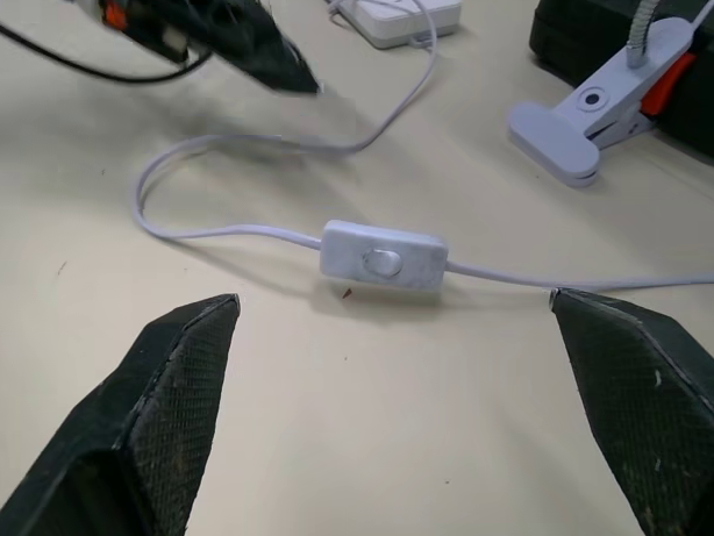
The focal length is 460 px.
How far does the camera sit from the switch at 383,257? In cm, please.
21.1 centimetres.
For my depth test, please say which of the point at 661,63 and the point at 130,373 is the farther object.
The point at 661,63.
the point at 488,285 further than 10 centimetres from cam
Yes.
Compute the depth of the point at 440,470 in camera coordinates. In cm, please.
17.8 centimetres.
Please verify whether the lens is less than 10 centimetres from the point at 187,9.
No.
depth of the point at 2,398
In cm, please.
19.0 centimetres.
how far away is the point at 251,43 from the camera in this shot
In cm, please.
21.4 centimetres.
